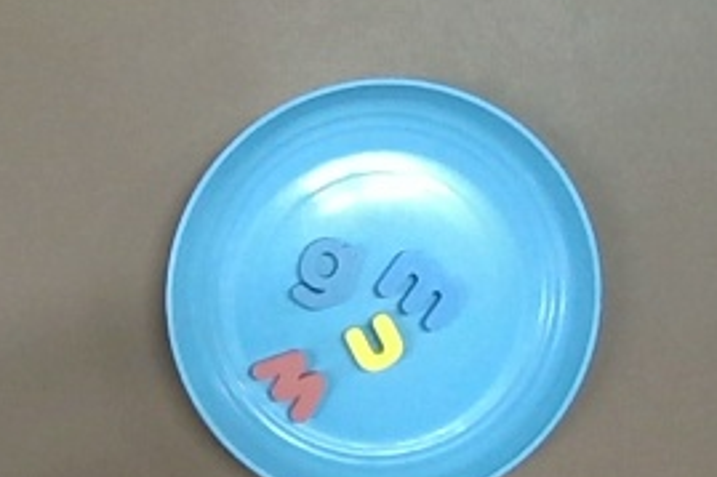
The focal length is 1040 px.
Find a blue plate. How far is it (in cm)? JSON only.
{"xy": [403, 174], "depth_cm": 47.4}
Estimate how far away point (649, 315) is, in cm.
49.8
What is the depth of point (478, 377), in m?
0.494
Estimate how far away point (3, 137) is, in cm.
47.1
